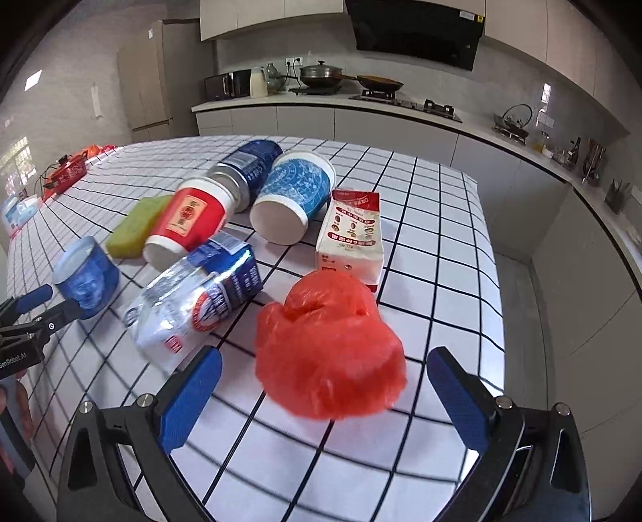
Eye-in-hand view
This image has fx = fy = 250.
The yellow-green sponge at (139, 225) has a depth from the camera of 8.9 inches.
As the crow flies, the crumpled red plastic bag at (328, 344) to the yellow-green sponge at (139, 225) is 10.5 inches.
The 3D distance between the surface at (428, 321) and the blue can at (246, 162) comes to 9.4 inches.
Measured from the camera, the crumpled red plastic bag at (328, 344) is 4.1 inches away.
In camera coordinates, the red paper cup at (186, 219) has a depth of 7.1 inches.
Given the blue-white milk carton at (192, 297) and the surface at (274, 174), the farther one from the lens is the surface at (274, 174).
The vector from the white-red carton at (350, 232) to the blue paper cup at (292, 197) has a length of 2.2 inches.
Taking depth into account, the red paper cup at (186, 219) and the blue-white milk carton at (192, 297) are 3.3 inches apart.
